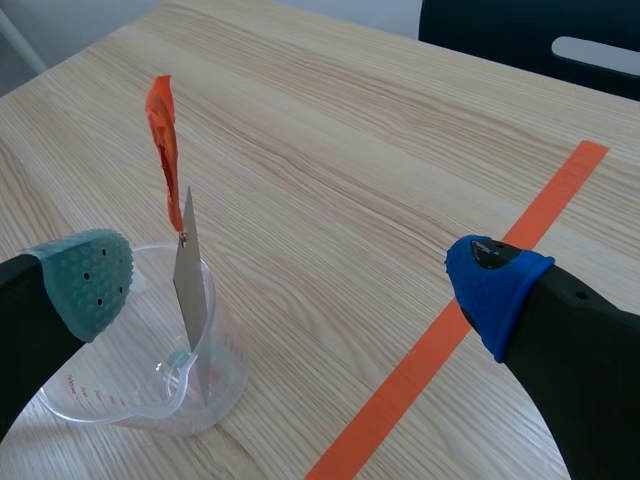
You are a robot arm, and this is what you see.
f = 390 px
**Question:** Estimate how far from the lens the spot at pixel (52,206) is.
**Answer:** Looks like 39.1 cm.

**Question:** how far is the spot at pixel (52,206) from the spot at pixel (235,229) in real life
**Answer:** I get 21.1 cm.

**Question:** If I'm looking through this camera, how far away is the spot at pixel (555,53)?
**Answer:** It's roughly 46.8 cm from the lens.

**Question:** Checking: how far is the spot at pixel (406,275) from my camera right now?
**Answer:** 27.6 cm, roughly.

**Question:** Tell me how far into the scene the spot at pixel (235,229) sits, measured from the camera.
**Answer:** 32.9 cm.

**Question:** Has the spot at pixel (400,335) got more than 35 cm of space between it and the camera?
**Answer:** Nope.

